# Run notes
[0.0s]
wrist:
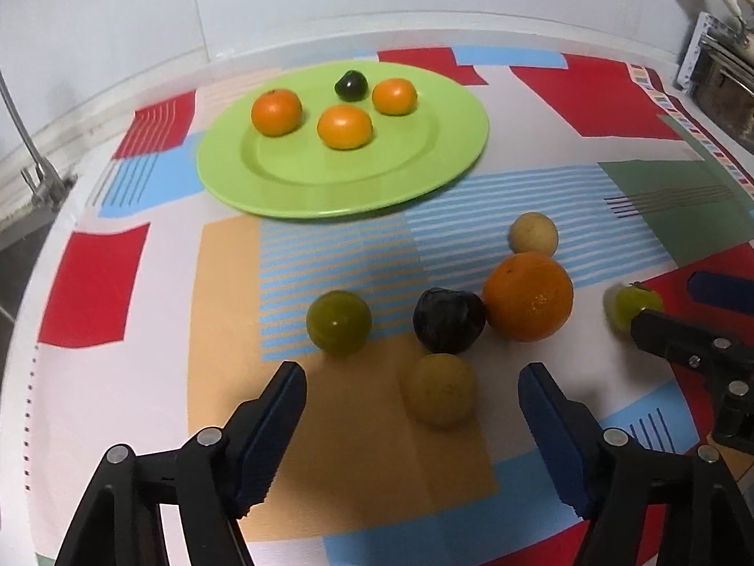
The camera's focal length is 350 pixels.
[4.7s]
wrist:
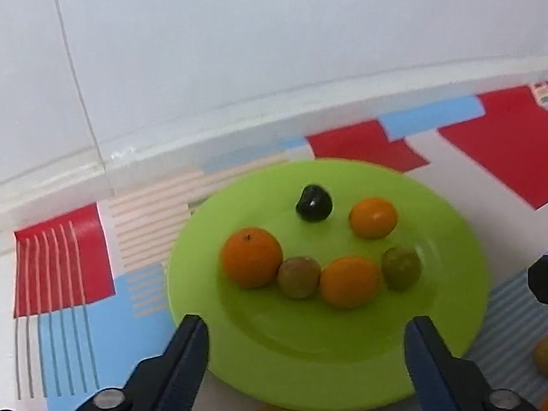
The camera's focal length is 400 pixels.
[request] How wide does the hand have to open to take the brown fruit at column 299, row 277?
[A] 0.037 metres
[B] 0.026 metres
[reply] B
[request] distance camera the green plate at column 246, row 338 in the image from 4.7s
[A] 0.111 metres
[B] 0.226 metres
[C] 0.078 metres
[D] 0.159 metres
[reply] B
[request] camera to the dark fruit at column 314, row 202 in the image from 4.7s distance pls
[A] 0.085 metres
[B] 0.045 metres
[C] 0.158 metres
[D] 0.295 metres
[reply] D
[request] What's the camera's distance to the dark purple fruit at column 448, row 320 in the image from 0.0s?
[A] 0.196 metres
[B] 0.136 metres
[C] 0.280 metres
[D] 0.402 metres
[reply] B
